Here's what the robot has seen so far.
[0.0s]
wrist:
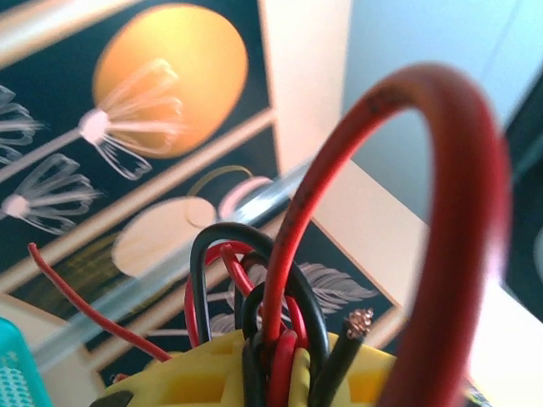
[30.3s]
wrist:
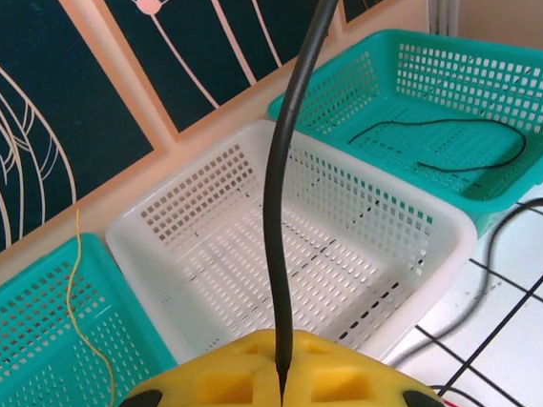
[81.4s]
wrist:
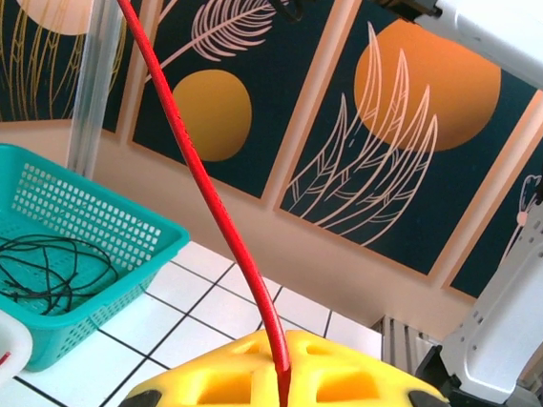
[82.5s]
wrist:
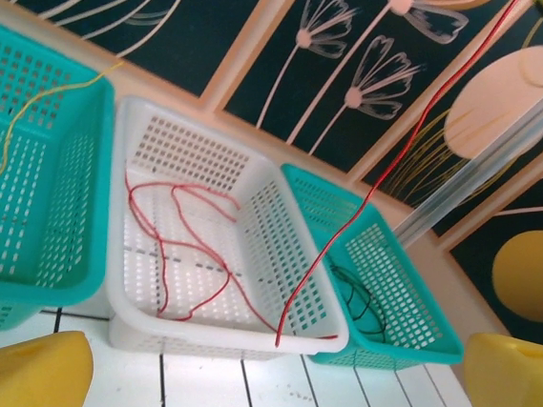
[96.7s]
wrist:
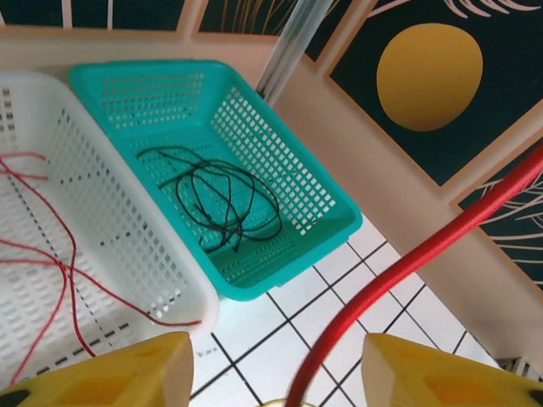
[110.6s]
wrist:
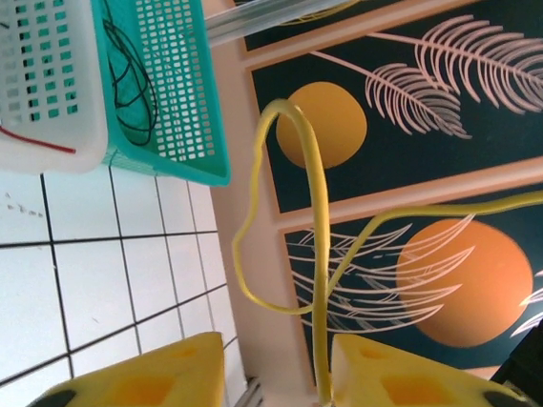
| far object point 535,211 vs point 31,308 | point 535,211 |
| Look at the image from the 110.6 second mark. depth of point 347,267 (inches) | 29.0 |
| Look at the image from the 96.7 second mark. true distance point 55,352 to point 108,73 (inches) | 13.0 |
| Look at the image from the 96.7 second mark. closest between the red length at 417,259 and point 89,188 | red length at 417,259 |
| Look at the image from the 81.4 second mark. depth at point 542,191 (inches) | 13.6 |
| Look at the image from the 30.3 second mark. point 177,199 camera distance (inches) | 20.0 |
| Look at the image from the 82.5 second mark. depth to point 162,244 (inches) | 19.1 |
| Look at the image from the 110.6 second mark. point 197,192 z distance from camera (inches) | 26.3 |
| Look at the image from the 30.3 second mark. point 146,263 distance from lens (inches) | 18.0 |
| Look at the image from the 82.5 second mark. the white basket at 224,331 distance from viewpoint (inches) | 12.2 |
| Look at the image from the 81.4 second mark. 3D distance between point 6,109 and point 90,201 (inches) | 9.8 |
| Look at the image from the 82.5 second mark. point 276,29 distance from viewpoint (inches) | 22.2 |
